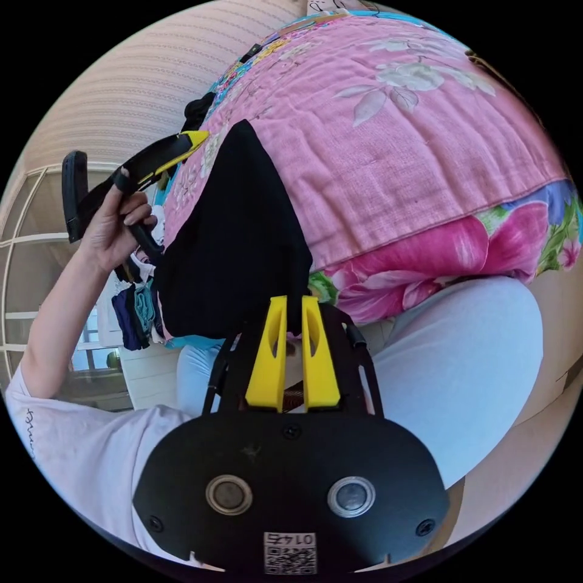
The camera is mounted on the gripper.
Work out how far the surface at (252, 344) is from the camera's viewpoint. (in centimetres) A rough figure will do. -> I'd say 8 cm.
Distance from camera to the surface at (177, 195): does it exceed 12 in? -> Yep.
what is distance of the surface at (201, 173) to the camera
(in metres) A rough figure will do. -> Roughly 0.40 m.
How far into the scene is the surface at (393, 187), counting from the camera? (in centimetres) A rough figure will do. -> It's about 10 cm away.
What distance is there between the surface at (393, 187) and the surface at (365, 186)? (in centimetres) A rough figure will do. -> Somewhere around 2 cm.
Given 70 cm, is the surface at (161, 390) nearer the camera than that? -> Nope.
